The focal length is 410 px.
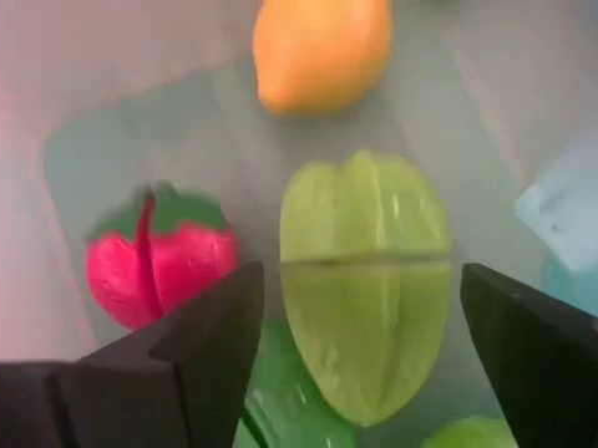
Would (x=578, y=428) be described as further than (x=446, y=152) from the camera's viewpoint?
No

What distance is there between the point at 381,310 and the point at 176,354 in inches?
2.22

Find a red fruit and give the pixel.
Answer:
(158,269)

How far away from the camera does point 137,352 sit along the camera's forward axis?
0.062 m

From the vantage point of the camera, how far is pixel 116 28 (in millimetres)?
166

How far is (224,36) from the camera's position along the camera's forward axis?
0.525 ft

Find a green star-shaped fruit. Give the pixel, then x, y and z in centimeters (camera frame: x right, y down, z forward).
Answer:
(365, 280), at (1.7, 1.5, 10.4)

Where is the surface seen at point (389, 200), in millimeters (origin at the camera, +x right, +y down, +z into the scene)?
(24, -6, 106)

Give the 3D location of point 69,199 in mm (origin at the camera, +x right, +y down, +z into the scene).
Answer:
(-87, -9, 157)

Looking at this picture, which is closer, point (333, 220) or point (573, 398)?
point (573, 398)

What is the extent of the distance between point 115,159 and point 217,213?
0.064 metres

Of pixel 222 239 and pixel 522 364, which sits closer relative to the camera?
pixel 522 364

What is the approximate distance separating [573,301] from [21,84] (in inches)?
9.01

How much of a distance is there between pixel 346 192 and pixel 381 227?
0.014 metres

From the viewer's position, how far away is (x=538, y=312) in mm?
74

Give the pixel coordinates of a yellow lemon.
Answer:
(320, 50)

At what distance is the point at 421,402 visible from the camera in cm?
14.0

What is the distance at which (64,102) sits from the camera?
16.2 centimetres

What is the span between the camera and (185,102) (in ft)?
0.520

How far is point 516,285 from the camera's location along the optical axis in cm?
9.0
